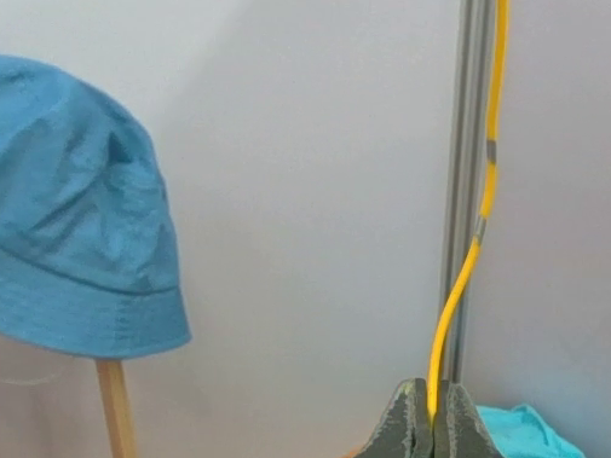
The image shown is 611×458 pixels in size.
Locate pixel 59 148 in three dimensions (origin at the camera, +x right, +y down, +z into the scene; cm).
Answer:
(-15.4, -5.0, 54.1)

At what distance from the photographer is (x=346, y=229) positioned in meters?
0.949

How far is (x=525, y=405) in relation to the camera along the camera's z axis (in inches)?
40.73

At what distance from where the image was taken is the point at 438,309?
43.59 inches

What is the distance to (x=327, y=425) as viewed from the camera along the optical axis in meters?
1.044

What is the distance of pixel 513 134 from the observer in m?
0.944

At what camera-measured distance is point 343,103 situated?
88.5 centimetres

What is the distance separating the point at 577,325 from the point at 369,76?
38.8 centimetres

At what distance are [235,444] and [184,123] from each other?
0.399 m

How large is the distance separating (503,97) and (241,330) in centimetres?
41.7

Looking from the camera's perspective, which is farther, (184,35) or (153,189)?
(184,35)

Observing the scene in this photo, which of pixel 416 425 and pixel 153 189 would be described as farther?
pixel 153 189

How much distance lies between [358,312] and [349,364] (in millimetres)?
75

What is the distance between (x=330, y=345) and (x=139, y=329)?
42.6cm

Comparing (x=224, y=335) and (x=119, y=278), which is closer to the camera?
(x=119, y=278)

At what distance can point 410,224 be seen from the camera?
1.013 m

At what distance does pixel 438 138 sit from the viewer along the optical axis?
0.992 meters

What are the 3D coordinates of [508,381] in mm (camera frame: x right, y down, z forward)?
(282, 212, 1055)

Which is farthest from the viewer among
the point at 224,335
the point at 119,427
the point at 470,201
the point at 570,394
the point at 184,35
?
the point at 470,201

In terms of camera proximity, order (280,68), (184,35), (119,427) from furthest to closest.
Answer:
1. (280,68)
2. (184,35)
3. (119,427)

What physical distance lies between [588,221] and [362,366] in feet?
1.185

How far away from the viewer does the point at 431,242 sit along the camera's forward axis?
1.047m

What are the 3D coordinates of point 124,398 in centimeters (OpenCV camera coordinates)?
(-14.4, 13.8, 65.8)
